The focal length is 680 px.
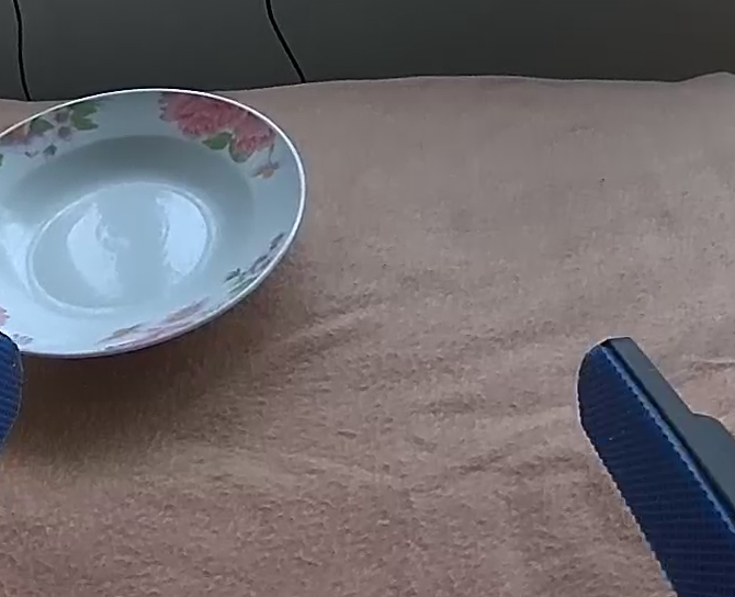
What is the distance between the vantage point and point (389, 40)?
51.7 centimetres

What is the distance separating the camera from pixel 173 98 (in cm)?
33.3

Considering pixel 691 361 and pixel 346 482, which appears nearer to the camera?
pixel 346 482

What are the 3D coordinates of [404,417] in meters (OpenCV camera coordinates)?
(0.014, 0.044, 0.245)

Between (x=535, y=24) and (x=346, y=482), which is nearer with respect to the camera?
(x=346, y=482)

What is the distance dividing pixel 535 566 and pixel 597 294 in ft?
0.42

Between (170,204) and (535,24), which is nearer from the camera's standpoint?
(170,204)

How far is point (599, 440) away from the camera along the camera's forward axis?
0.11m

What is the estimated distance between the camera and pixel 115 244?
0.977 feet

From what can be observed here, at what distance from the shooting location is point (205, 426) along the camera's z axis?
239 mm

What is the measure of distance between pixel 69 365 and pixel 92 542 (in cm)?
8.2

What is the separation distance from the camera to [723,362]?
25.5 centimetres

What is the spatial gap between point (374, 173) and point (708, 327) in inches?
7.13

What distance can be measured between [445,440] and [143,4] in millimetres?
421

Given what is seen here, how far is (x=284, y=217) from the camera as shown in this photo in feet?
0.90

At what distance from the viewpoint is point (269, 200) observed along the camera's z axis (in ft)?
0.95

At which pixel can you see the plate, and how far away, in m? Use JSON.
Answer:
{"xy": [270, 168], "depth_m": 0.301}

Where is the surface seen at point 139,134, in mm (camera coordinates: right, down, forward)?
(-119, -83, 330)
